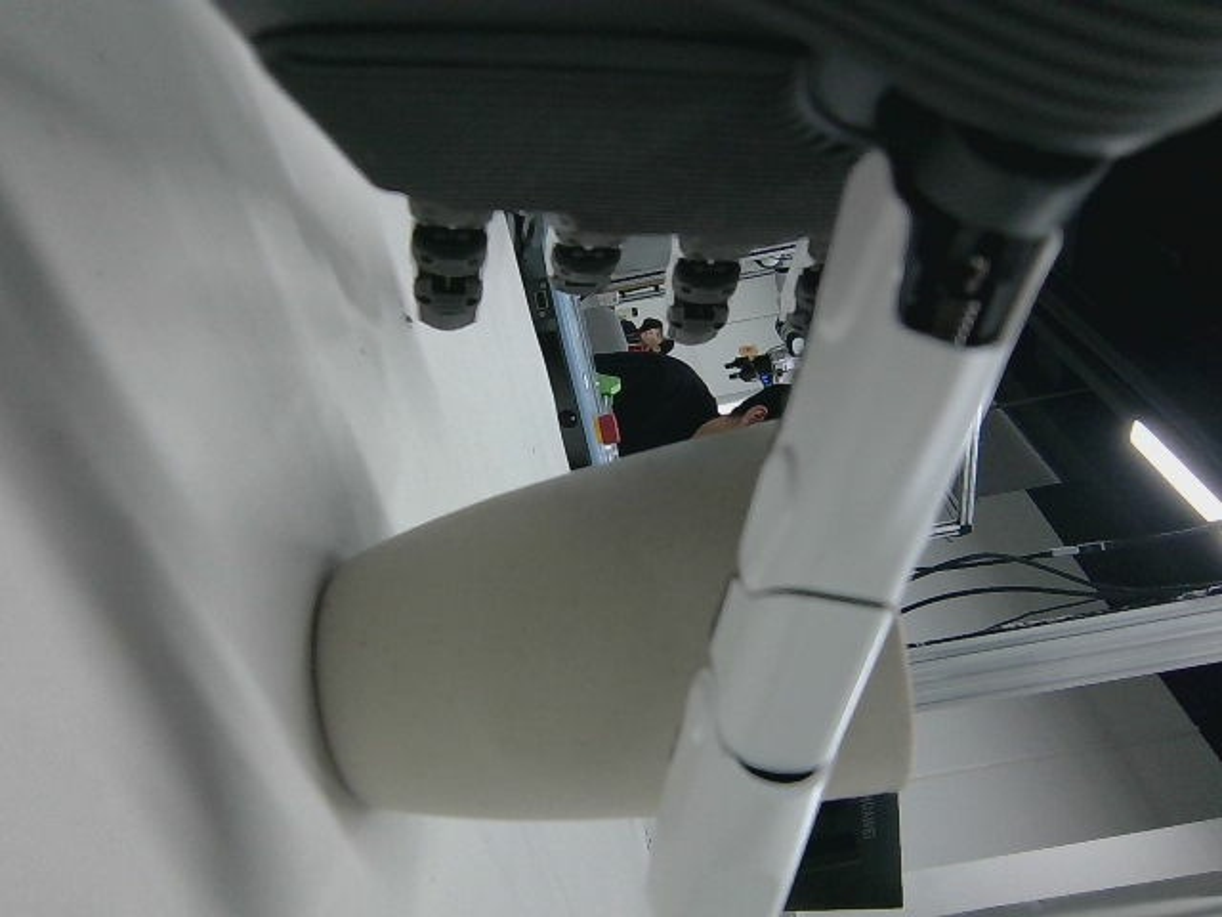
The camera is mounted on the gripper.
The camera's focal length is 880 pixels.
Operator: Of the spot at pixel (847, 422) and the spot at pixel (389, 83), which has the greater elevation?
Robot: The spot at pixel (847, 422) is higher.
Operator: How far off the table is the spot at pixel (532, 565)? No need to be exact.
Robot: Its height is 2 inches.
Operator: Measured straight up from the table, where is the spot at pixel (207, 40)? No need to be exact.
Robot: It's 0 inches up.
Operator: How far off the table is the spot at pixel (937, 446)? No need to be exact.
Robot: It's 4 inches up.
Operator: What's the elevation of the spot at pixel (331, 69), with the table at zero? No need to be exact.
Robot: Its height is 2 inches.
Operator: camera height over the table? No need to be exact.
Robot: The camera is at 3 inches.
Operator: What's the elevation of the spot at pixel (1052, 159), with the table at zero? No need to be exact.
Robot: Its height is 4 inches.
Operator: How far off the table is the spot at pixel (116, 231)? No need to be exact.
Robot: Its height is 0 inches.
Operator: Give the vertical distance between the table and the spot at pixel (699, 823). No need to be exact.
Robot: Its height is 3 inches.
